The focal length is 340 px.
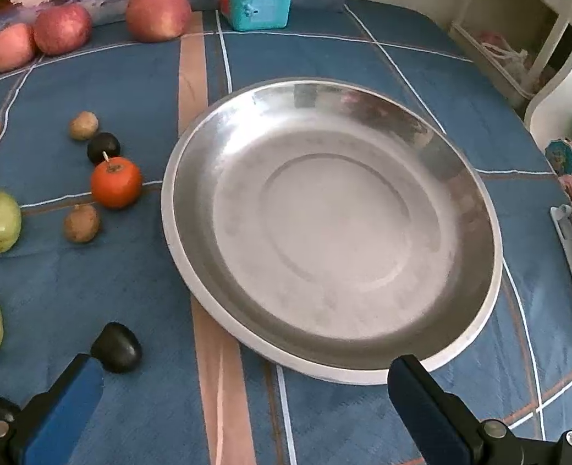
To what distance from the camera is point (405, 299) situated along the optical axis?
0.680 ft

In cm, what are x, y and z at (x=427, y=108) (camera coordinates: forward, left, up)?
(31.6, -15.1, 13.0)

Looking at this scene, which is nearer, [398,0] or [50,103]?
[50,103]

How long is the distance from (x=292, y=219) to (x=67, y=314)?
15.8cm

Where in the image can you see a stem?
(107, 158)

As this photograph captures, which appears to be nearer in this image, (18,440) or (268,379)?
(18,440)

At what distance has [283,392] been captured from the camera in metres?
0.169

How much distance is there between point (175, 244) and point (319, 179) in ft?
0.399

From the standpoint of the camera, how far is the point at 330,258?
0.215 m

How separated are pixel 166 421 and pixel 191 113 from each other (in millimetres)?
228

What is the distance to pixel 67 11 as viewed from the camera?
273mm

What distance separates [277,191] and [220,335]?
4.19 inches

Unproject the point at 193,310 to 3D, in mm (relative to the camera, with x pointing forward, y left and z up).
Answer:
(185, 53, -45)

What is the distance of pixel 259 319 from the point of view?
179mm

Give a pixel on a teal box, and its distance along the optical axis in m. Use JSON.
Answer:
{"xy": [256, 1], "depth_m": 0.318}

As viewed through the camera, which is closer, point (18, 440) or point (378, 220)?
point (18, 440)

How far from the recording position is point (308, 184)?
0.243m

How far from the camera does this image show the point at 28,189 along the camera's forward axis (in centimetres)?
20.7

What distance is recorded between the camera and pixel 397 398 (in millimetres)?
92
